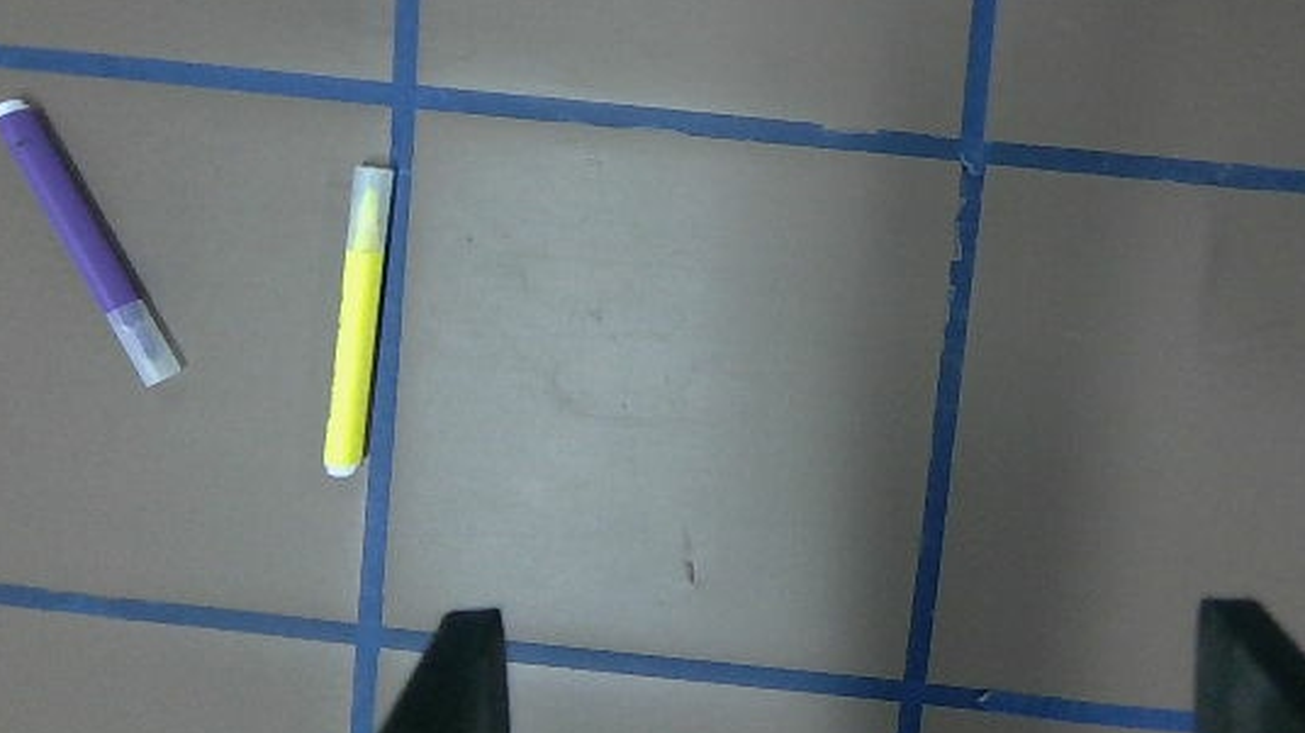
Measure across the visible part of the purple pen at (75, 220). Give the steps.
True span ≈ 13.2 cm
Endpoints: (7, 100), (163, 377)
Span in the image = √((163 − 7)² + (377 − 100)²) = 318 px
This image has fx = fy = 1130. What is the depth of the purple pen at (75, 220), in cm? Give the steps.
Distance = focal length × true span / span in the image = 1130 × 13.2 / 318 = 46.9 cm
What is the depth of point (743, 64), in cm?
46.9
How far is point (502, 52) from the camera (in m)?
0.47
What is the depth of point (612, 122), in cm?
47.3
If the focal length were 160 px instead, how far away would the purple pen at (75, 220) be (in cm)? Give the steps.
Distance = focal length × true span / span in the image = 160 × 13.2 / 318 = 6.6 cm
